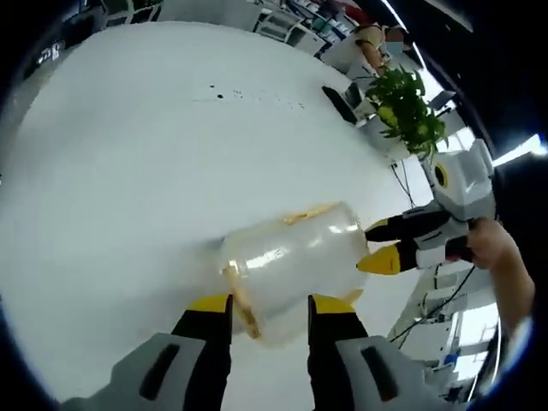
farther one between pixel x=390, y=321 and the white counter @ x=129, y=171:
pixel x=390, y=321
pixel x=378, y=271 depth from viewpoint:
15.1 cm
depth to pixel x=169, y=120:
21.2 cm
